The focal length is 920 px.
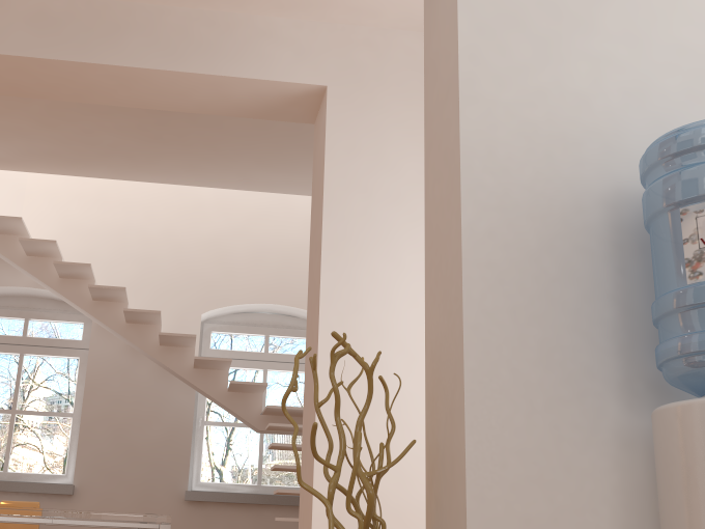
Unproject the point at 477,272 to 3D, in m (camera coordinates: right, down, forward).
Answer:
(0.30, 0.02, 2.22)

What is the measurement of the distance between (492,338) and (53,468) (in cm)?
876

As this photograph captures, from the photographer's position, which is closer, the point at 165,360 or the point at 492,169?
the point at 492,169

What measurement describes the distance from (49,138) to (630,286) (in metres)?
5.43

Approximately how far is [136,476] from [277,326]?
1.96m

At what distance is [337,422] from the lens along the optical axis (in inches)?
85.5

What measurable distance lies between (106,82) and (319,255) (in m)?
1.56

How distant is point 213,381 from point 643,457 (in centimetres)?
589

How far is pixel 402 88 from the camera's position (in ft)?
16.8

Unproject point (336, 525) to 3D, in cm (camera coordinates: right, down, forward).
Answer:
(-4, 58, 208)

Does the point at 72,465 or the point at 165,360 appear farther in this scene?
the point at 72,465

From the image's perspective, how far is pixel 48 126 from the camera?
6.52 metres

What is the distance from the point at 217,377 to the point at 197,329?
88 centimetres

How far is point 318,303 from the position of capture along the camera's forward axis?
4704mm

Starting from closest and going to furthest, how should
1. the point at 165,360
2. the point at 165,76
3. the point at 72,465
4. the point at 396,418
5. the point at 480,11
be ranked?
the point at 480,11, the point at 396,418, the point at 165,76, the point at 165,360, the point at 72,465

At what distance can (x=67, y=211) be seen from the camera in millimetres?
8592

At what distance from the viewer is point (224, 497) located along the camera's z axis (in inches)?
317

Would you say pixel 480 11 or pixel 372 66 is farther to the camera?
pixel 372 66

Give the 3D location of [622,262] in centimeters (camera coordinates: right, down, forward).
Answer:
(66, -1, 229)

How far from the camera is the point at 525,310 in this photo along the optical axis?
2212 millimetres

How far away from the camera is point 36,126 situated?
21.4 feet

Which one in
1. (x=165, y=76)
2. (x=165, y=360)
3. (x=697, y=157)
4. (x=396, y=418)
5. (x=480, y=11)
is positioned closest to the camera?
(x=697, y=157)

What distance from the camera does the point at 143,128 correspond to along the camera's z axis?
21.4 ft
